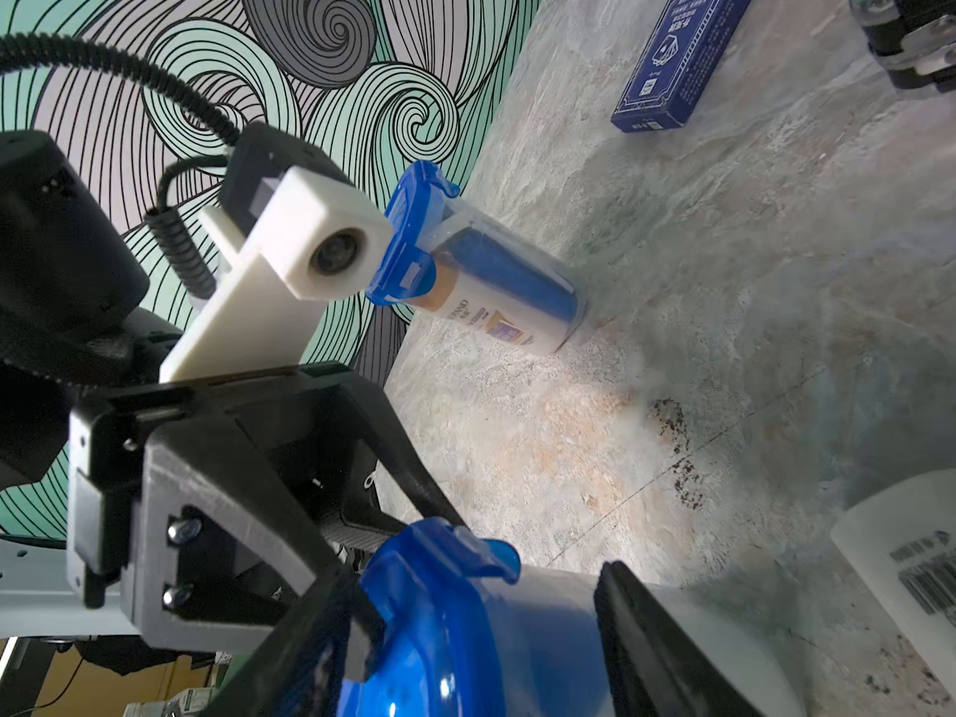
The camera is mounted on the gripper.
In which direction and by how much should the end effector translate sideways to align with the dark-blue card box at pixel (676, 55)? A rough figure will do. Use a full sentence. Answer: Taken left-right from the claw, the dark-blue card box at pixel (676, 55) is located 14 centimeters right.
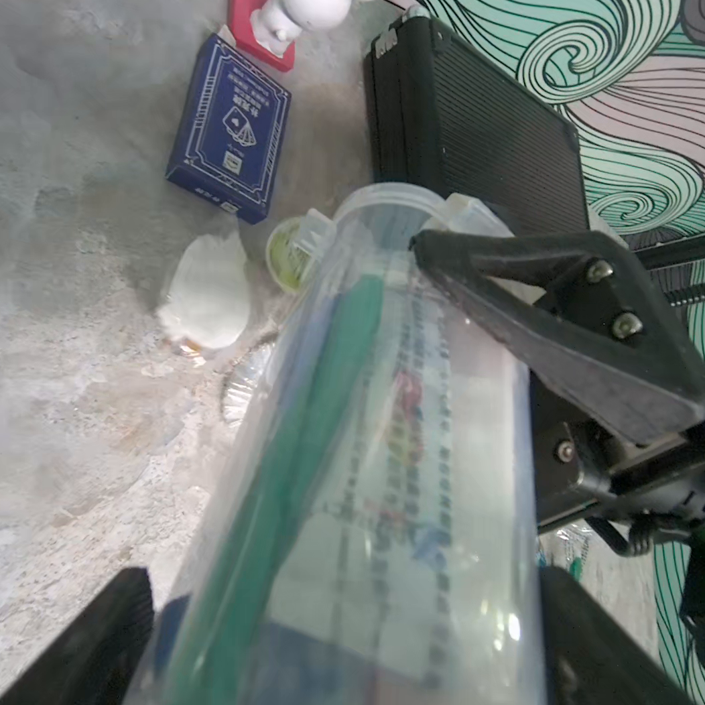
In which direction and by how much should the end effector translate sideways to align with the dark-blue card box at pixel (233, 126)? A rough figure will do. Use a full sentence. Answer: Taken left-right from the claw, the dark-blue card box at pixel (233, 126) is located 6 centimeters left.
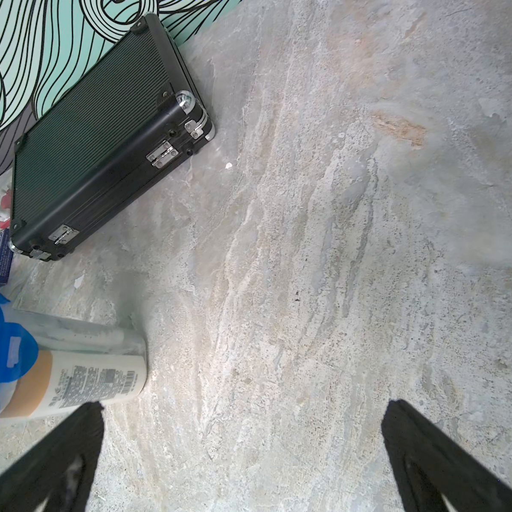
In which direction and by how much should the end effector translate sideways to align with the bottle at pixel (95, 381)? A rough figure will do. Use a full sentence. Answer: Taken left-right from the claw, the bottle at pixel (95, 381) is located 12 centimeters left.
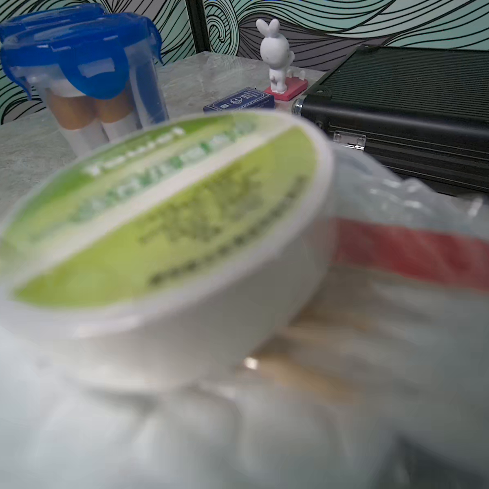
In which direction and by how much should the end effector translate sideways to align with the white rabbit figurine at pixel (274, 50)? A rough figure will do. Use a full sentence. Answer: Taken left-right from the claw, the white rabbit figurine at pixel (274, 50) is located 2 centimeters right.
